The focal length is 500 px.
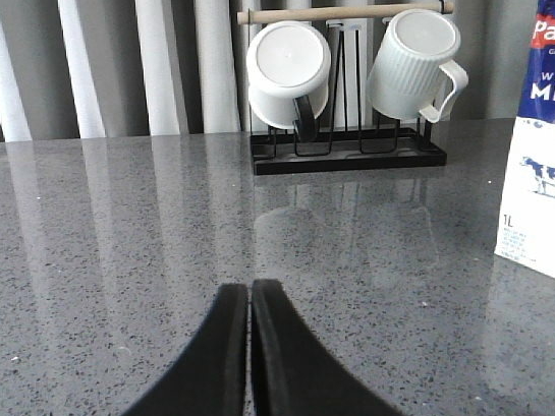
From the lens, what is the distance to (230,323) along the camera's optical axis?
0.306 ft

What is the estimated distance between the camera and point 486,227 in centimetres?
44.3

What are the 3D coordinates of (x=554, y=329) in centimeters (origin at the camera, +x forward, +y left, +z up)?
(31.0, -16.5, -7.2)

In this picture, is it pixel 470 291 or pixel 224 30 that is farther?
pixel 224 30

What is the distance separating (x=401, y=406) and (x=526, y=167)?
0.194 meters

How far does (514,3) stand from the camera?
735mm

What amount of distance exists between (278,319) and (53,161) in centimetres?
64.8

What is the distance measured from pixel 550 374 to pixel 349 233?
19.3 centimetres

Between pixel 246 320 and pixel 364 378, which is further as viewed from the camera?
pixel 364 378

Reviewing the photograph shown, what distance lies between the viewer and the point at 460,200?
0.497 meters

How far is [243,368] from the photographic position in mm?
86

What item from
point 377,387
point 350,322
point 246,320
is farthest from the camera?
point 350,322

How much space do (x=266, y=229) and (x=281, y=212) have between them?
0.041 metres

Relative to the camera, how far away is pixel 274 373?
7.8 centimetres

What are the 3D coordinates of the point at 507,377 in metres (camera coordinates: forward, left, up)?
(0.273, -0.121, -0.089)

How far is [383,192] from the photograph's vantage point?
0.522 m

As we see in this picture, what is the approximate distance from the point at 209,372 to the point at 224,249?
13.37 inches

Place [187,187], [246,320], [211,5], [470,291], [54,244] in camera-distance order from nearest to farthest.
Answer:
[246,320]
[470,291]
[54,244]
[187,187]
[211,5]

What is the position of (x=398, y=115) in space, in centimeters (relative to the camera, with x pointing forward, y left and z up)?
(59.1, -14.3, 10.9)

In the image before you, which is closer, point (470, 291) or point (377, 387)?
point (377, 387)

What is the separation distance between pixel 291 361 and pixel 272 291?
0.091ft

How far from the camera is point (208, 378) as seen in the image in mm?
75

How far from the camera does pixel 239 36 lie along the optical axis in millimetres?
725
